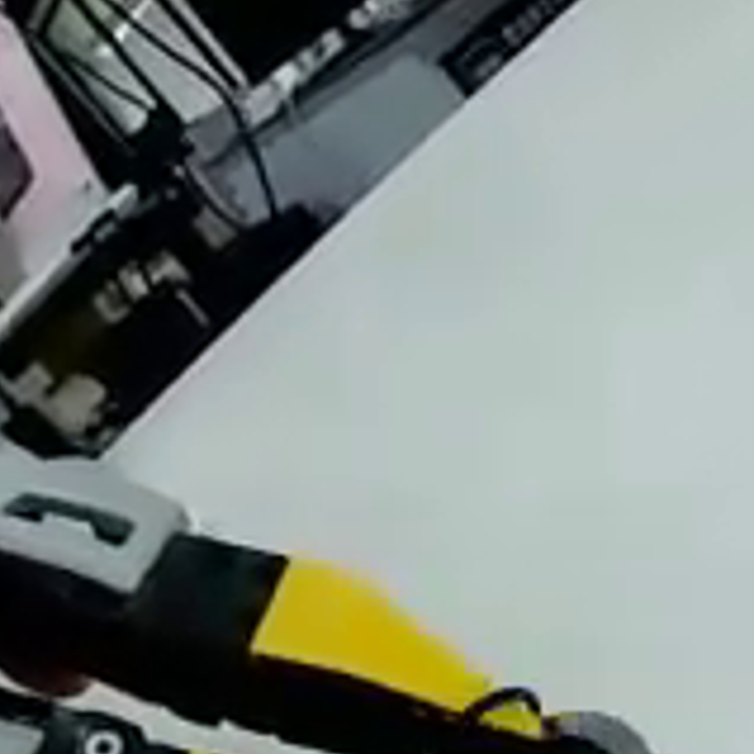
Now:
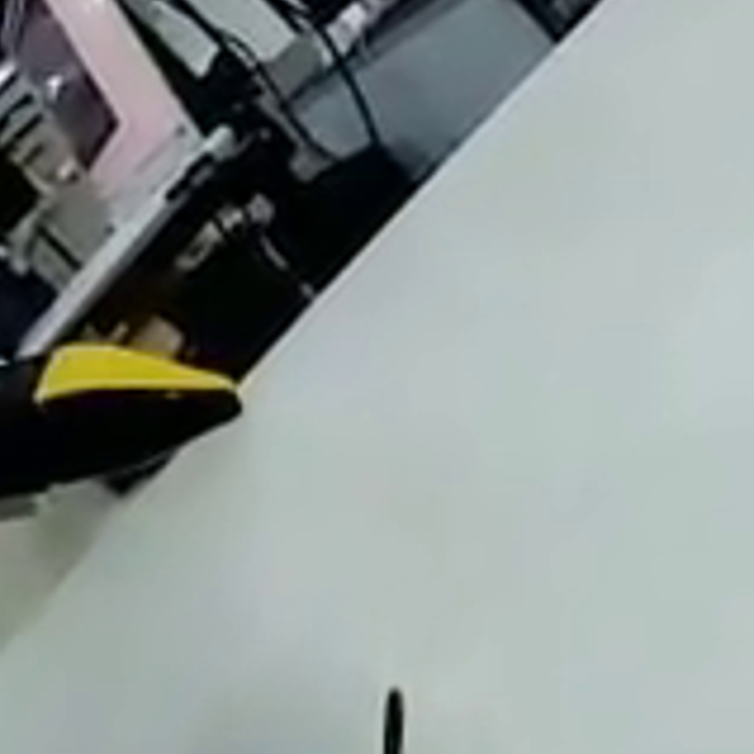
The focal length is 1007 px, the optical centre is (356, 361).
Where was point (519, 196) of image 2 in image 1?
[398, 263]
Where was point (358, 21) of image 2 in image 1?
[289, 81]
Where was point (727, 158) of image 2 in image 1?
[576, 233]
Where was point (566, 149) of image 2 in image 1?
[445, 219]
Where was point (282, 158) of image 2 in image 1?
[186, 217]
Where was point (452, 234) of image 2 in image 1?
[336, 297]
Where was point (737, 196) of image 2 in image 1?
[576, 268]
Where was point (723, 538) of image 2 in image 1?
[507, 573]
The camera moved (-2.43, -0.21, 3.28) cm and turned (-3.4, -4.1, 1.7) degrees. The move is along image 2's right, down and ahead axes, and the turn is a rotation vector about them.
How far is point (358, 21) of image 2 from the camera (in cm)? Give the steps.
Same point in image 1: (289, 81)
Lens distortion: too large to triangulate
Estimated depth ≈ 248.9 cm
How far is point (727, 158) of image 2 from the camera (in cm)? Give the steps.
Same point in image 1: (576, 233)
Lens distortion: too large to triangulate
Estimated depth ≈ 35.3 cm
